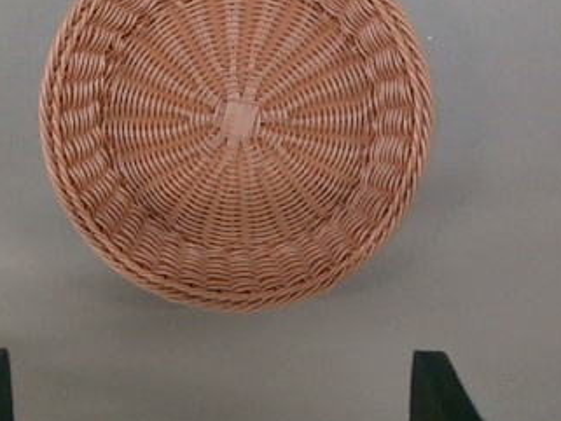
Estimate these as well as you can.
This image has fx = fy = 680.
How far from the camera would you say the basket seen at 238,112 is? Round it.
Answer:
It's about 21 in away.
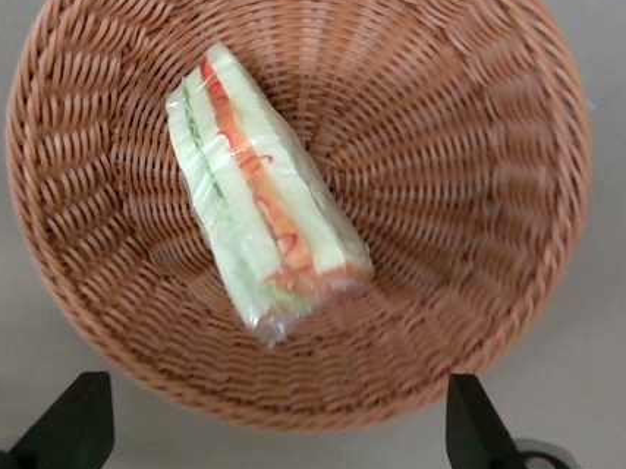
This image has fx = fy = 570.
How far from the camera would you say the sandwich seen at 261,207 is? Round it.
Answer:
It's about 9 in away.
